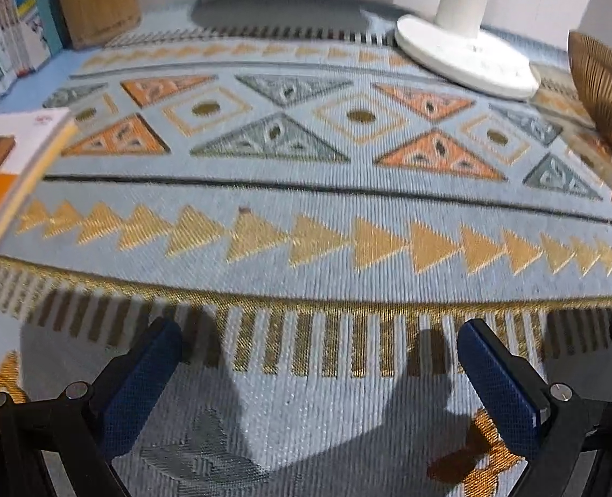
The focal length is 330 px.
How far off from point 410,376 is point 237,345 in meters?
0.066

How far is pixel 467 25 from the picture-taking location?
25.1cm

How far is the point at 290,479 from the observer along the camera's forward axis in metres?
0.092

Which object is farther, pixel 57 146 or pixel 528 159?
pixel 528 159

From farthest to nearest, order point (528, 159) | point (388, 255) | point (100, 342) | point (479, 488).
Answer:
point (528, 159) → point (388, 255) → point (100, 342) → point (479, 488)

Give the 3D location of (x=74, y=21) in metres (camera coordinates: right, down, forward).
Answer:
(-0.266, -0.247, 0.235)

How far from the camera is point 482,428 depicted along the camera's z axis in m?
0.101

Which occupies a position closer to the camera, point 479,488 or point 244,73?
point 479,488

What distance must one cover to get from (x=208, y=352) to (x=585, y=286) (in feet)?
0.626

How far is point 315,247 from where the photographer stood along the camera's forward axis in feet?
0.465

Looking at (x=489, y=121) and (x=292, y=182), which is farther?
(x=489, y=121)

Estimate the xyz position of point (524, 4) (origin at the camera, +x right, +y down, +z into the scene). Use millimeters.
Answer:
(278, -305, 264)

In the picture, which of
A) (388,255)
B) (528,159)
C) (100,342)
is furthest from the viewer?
(528,159)

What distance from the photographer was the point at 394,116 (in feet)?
0.648

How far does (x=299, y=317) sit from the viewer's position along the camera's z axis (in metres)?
0.125

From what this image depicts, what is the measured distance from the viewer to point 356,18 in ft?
0.976

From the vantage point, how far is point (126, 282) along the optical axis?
128mm

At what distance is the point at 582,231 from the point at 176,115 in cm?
27.1

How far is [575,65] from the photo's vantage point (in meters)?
0.201

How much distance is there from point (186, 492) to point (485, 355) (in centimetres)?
10.9

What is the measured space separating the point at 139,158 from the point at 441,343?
179 millimetres

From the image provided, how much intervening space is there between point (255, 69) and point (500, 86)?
7.89 inches

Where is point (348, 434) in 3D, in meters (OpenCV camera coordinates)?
(0.014, 0.065, 0.101)
